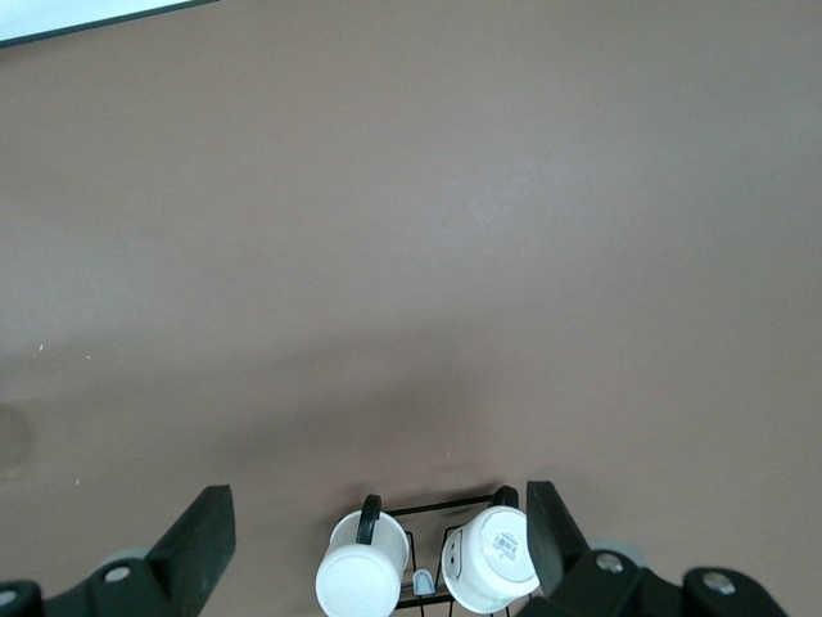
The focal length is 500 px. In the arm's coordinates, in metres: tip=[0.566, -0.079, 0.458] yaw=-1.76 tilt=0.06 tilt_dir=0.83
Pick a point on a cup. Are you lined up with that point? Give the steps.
Cup: pixel (364, 564)
Going straight down, the gripper lands at: (422, 328)
Gap right in the image ≈ -0.057 m
Gap up in the image ≈ -0.221 m
Image right, in the arm's axes = (cos(yaw), sin(yaw)) = (cos(-1.76), sin(-1.76)) = (-0.188, -0.982)
Image up, in the arm's axes = (-sin(yaw), cos(yaw)) = (0.982, -0.188)
Move = gap right × image right + gap up × image up = -0.057 × (-0.188, -0.982) + (-0.221) × (0.982, -0.188) = (-0.206, 0.098) m
Target = tip + move = (0.566, -0.079) + (-0.206, 0.098) = (0.360, 0.019) m
Length of the move = √((-0.206)² + 0.098²) = 0.228 m
Lined up (within 0.02 m)? 0.228 ≥ 0.02, so no
